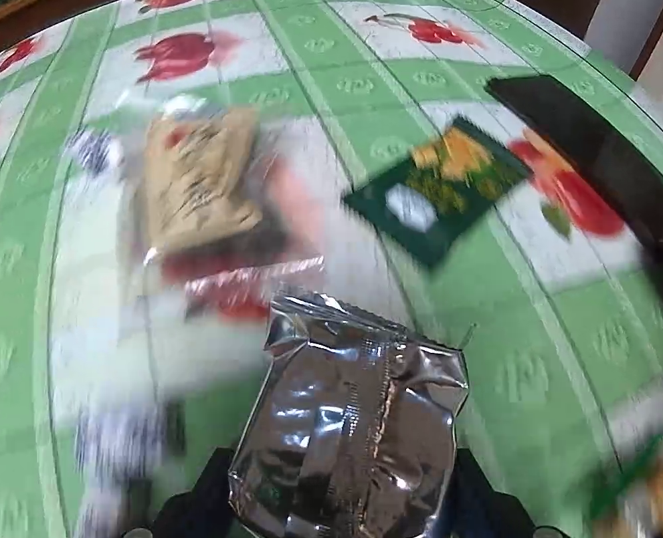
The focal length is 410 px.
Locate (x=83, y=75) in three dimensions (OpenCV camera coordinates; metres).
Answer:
(-0.194, -0.165, 0.260)

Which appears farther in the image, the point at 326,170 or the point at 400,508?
the point at 326,170

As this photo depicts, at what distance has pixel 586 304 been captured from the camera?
0.503 ft

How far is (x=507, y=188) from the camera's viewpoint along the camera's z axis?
0.178m

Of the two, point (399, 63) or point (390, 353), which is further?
point (399, 63)

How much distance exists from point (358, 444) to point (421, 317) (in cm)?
6.3

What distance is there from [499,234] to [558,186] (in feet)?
0.206

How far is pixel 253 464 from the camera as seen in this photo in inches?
3.51

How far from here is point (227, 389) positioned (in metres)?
0.127

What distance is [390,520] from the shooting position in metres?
0.081

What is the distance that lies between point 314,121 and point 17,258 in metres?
0.165

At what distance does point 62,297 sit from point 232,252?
7.6 cm

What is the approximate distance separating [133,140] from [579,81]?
333 mm

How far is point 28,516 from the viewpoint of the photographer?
9.5cm

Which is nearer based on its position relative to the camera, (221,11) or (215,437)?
(215,437)

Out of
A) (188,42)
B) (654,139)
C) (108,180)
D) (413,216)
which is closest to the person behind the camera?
(413,216)

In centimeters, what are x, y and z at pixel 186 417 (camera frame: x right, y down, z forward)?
(-4.7, 4.6, 12.1)

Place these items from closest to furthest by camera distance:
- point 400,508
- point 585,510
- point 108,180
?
point 400,508 < point 585,510 < point 108,180

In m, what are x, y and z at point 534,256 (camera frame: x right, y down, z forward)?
(0.089, -0.008, 0.165)

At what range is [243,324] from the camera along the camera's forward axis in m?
0.141

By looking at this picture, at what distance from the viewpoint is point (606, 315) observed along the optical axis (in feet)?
0.495

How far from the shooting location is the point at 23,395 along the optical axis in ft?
0.395

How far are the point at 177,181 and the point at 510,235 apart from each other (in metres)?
0.137
